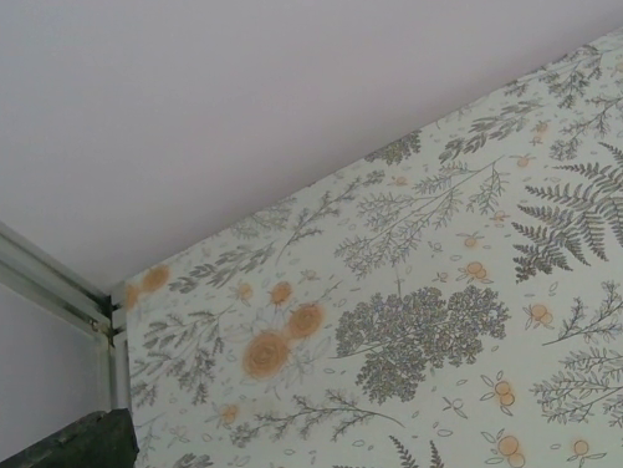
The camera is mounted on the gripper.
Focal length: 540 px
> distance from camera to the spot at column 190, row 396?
I'd say 0.44 meters.
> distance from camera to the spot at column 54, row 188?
I'd say 0.48 meters.
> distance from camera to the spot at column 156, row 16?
I'd say 0.40 meters.
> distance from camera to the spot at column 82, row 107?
I'd say 0.44 meters.
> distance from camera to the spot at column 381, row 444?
I'd say 0.35 meters.
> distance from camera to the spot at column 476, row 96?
I'd say 0.52 meters.
